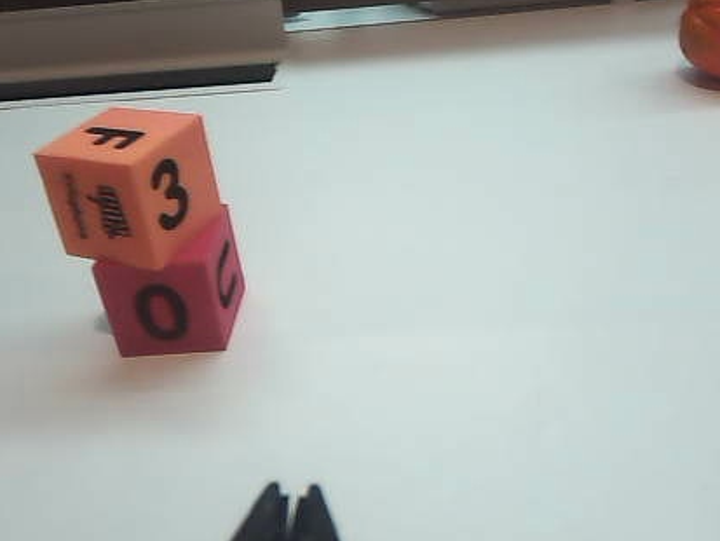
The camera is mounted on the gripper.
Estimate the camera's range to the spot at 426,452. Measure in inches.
Its depth is about 12.0 in.
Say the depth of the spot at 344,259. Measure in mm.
It's roughly 420 mm from the lens.
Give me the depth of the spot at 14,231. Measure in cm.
Depth: 48.6 cm.
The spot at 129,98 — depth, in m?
Estimated at 0.662 m.
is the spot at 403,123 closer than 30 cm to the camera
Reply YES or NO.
NO
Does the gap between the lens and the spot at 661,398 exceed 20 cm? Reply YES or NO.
YES
